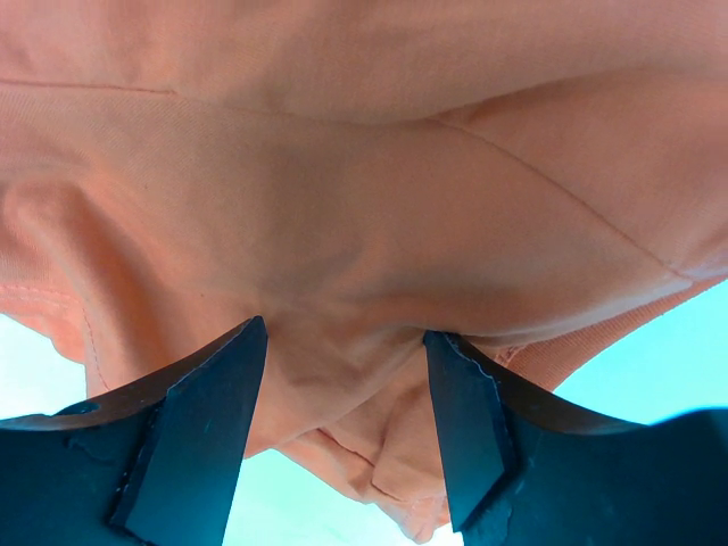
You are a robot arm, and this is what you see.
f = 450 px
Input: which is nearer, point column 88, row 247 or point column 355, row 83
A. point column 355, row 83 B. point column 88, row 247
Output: A
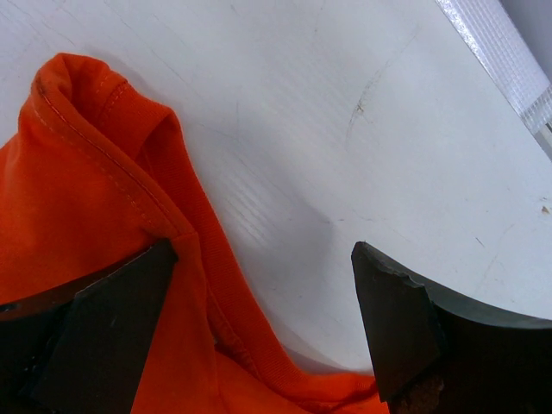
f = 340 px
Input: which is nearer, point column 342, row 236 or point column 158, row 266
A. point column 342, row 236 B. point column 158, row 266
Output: B
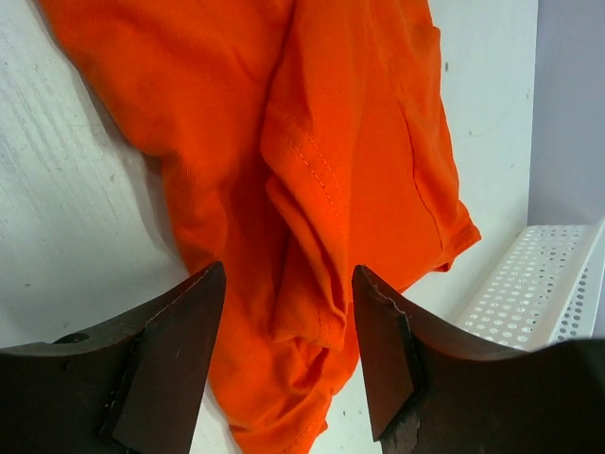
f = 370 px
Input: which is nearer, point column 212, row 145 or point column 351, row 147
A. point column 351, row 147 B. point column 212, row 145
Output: B
